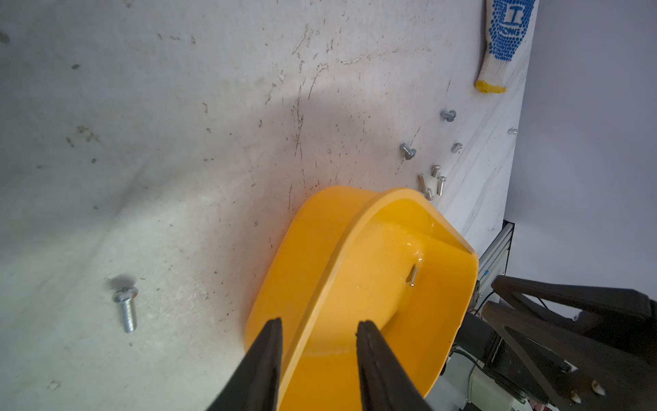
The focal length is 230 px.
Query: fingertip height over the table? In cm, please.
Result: The drop is 7.9 cm.
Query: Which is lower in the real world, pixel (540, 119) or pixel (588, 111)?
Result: It's pixel (540, 119).
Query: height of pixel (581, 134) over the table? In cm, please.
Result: It's 7.9 cm up.
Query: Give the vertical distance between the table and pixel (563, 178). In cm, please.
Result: Its height is 7.1 cm.
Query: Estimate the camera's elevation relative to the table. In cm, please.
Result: The camera is at 13.8 cm.
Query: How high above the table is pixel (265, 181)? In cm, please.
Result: Its height is 0.0 cm.
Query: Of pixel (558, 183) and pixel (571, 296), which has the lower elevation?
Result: It's pixel (558, 183).
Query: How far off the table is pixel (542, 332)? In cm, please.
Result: Its height is 13.1 cm.
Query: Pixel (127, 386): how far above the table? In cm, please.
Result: Its height is 0.0 cm.
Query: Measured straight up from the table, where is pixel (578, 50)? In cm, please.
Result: Its height is 5.1 cm.
